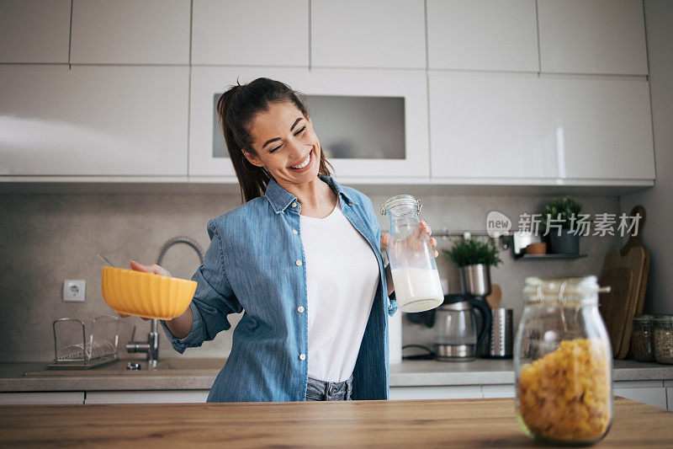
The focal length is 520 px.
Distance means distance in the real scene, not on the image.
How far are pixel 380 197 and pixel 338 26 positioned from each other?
79 cm

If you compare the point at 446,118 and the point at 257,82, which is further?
the point at 446,118

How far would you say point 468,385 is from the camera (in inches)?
73.3

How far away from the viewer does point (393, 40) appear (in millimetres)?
2189

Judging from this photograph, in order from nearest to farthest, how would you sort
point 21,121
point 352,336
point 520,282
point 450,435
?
point 450,435, point 352,336, point 21,121, point 520,282

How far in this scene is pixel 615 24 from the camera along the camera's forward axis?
2281mm

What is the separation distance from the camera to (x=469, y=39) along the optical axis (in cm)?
222

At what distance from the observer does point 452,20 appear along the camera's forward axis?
2.22 meters

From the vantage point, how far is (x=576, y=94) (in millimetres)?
2227

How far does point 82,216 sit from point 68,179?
0.38m

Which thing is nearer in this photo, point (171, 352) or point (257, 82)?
point (257, 82)

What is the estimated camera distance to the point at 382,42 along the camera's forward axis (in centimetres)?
219

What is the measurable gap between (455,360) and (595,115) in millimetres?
1194

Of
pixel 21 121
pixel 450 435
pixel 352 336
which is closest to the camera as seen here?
pixel 450 435

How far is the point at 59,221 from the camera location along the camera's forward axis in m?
2.41

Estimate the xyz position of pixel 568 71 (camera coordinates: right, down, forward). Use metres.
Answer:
(1.00, -0.66, 2.24)

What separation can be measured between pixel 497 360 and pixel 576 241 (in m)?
0.71

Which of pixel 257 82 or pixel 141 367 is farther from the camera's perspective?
pixel 141 367

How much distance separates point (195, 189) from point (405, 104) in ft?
3.21

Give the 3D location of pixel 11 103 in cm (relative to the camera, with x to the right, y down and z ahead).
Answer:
(-130, -49, 209)

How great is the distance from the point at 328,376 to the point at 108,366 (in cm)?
131

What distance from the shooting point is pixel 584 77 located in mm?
2252

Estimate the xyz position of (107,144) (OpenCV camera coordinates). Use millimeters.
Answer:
(-913, -318, 2074)
